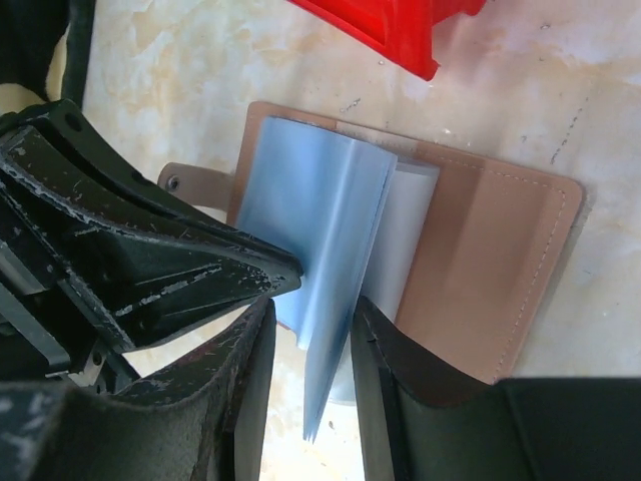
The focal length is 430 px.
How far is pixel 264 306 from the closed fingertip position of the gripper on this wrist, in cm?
2.3

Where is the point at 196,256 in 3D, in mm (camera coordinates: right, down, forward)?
(-52, 7, 182)

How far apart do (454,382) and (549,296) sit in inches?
3.34

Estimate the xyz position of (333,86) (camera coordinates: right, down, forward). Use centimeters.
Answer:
(0.6, -6.9, 19.4)

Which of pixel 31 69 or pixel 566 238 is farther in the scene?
pixel 31 69

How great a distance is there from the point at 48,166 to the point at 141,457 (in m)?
0.137

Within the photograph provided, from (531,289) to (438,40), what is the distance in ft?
0.317

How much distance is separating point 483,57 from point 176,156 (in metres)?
0.196

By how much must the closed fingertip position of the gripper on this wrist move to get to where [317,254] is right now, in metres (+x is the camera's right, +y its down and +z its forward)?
(0.001, -0.016, 0.041)

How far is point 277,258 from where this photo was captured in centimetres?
19.1

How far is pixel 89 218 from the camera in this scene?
15.4 cm

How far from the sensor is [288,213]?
203 mm

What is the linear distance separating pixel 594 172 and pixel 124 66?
310mm

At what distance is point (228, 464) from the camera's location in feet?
0.242

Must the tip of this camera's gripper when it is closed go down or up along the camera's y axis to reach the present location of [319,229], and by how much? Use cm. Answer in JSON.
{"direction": "up", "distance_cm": 2.6}

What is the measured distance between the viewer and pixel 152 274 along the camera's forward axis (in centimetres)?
18.5

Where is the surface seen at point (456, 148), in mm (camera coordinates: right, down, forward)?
(50, -34, 159)

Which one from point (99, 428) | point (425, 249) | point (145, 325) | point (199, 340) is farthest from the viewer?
point (199, 340)

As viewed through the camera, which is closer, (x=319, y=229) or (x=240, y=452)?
(x=240, y=452)

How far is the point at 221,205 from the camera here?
0.806 feet

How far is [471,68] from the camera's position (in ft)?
0.504

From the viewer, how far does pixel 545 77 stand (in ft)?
0.454

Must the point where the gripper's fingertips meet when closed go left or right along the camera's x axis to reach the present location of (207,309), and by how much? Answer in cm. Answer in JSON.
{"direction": "left", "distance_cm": 4.9}

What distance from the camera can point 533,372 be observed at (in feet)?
0.479

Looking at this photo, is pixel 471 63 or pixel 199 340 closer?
pixel 471 63

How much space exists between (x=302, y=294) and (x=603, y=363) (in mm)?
118

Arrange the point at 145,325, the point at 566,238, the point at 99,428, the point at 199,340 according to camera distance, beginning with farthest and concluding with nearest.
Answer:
1. the point at 199,340
2. the point at 145,325
3. the point at 566,238
4. the point at 99,428
